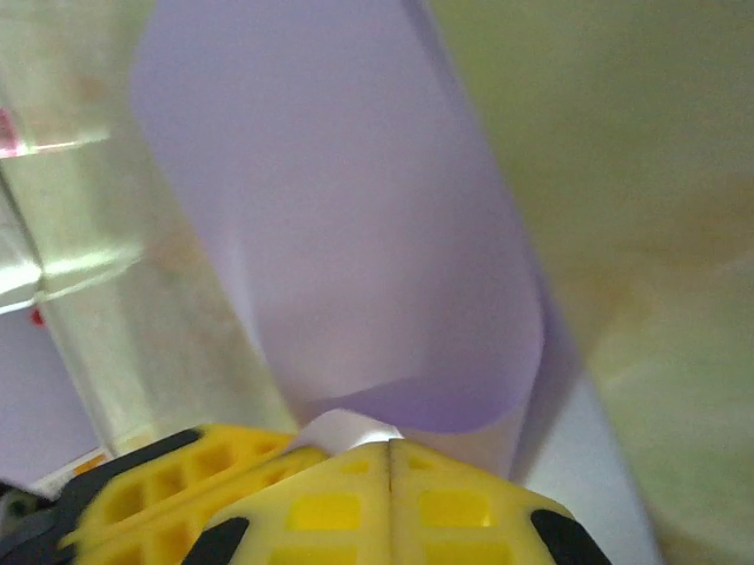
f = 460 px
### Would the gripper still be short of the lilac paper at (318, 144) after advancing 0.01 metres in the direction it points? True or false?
true

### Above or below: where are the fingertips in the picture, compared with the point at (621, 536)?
In the picture, the fingertips are above the point at (621, 536).

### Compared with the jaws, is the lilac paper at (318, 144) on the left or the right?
Left, I think.

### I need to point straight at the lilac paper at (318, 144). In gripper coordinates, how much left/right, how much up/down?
Move the gripper 0.015 metres to the left and 0.058 metres up.

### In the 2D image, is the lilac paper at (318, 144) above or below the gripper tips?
The lilac paper at (318, 144) appears above the gripper tips in the 2D image.

